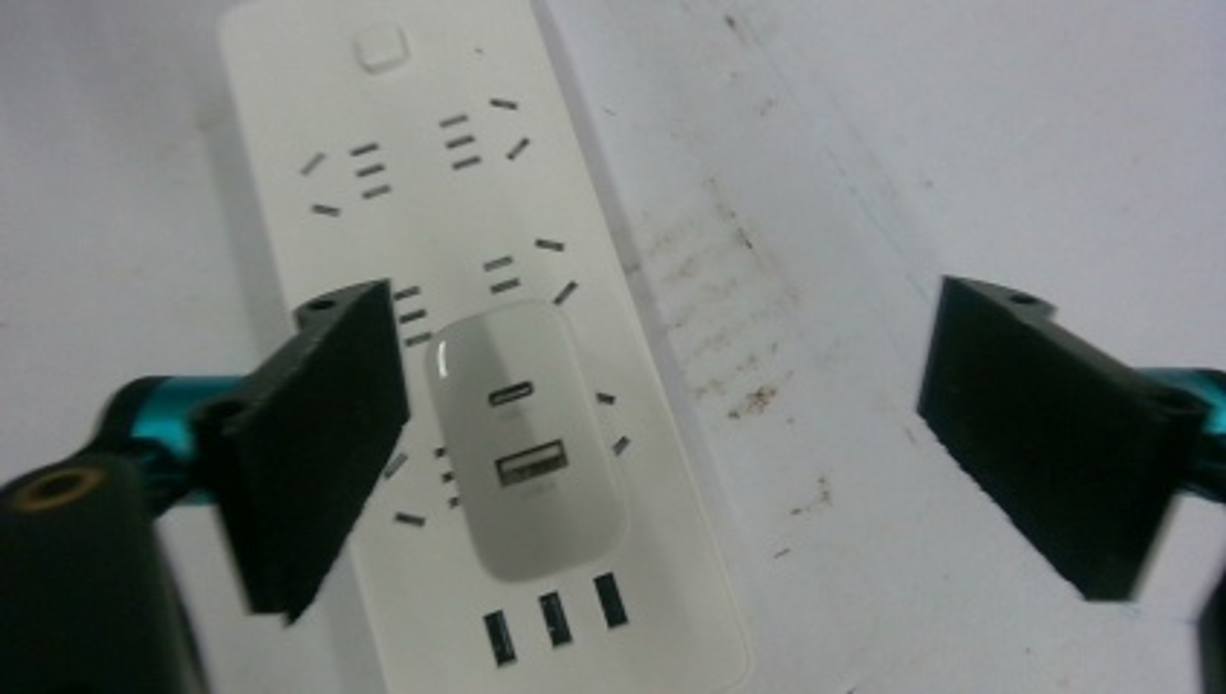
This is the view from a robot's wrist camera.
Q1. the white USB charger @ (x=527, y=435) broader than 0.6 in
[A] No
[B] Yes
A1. B

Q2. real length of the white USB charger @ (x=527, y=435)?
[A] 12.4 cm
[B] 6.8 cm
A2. B

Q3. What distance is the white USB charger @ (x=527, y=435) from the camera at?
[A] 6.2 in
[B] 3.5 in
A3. A

